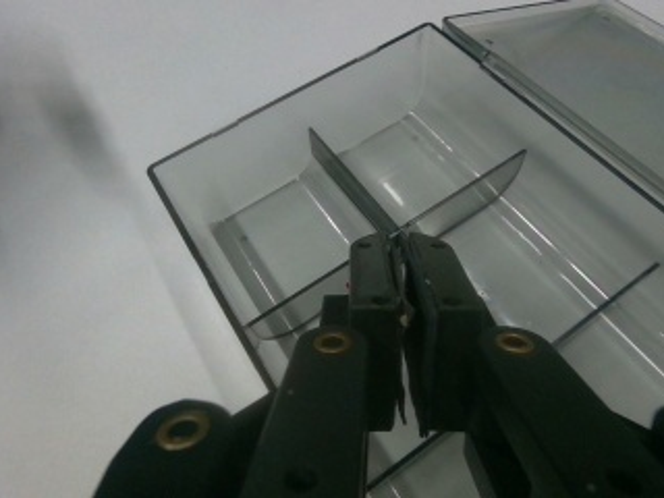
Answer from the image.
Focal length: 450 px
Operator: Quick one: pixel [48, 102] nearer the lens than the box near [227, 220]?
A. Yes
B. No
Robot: B
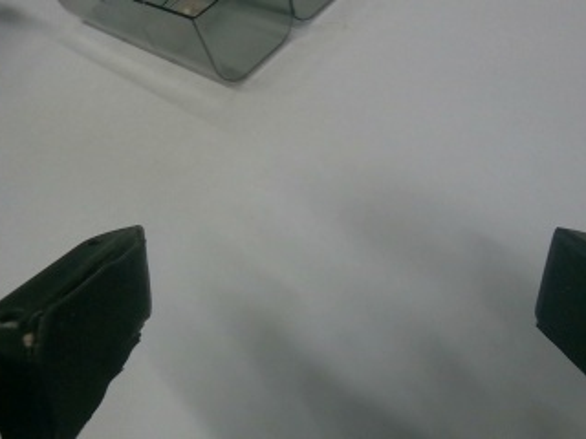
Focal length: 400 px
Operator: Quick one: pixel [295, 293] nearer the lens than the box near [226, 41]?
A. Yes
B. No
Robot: A
